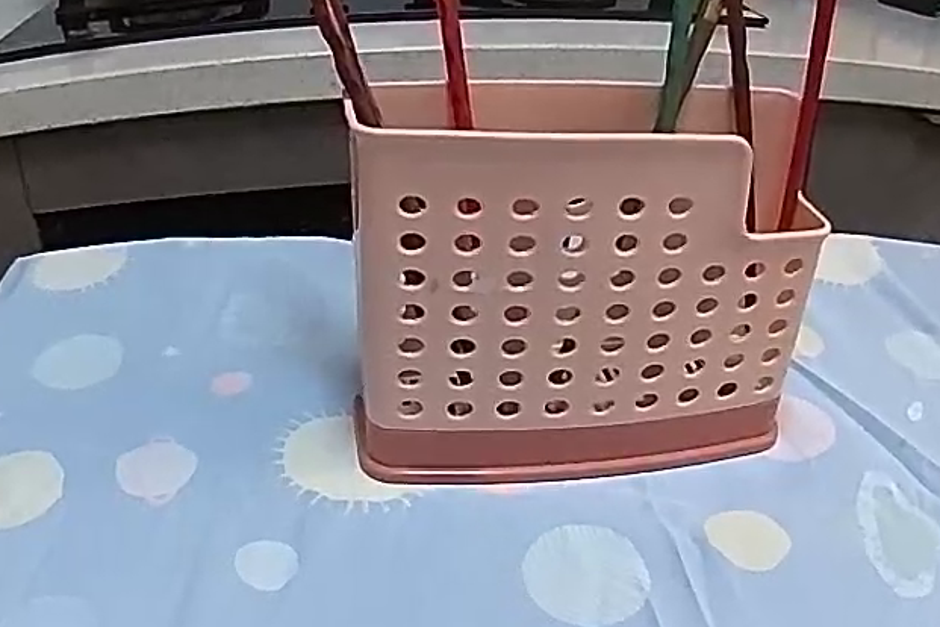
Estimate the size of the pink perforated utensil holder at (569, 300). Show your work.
Real span ≈ 15.8 cm
Opposite edges: (588, 84), (597, 473)
Apparent span = √((597 − 588)² + (473 − 84)²) = 389 px
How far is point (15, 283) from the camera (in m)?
0.518
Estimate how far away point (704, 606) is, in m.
0.320
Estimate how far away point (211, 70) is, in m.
0.698
